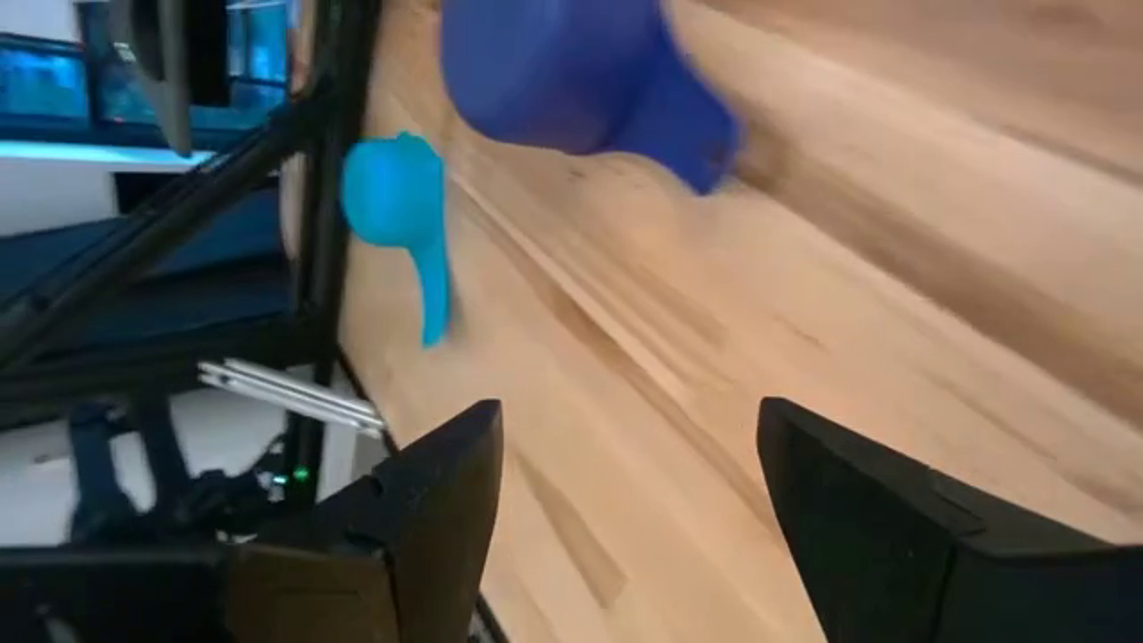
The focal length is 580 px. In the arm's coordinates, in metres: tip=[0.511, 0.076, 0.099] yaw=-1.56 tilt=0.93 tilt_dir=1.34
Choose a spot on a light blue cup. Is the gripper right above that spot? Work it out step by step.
Light blue cup: pixel (395, 167)
Spot straight below the gripper: (889, 354)
Offset right in the image ≈ -0.266 m
Offset up in the image ≈ 0.071 m
Image right, in the arm's axes = (cos(yaw), sin(yaw)) = (cos(-1.56), sin(-1.56)) = (0.011, -1.000)
Image up, in the arm's axes = (-sin(yaw), cos(yaw)) = (1.000, 0.011)
Move = offset right · image right + offset up · image up = -0.266 · (0.011, -1.000) + 0.071 · (1.000, 0.011) = (0.068, 0.267) m
New position = tip + move = (0.511, 0.076) + (0.068, 0.267) = (0.579, 0.343) m
Length of the move = √(0.068² + 0.267²) = 0.276 m
Lined up (within 0.02 m)? 0.276 ≥ 0.02, so no
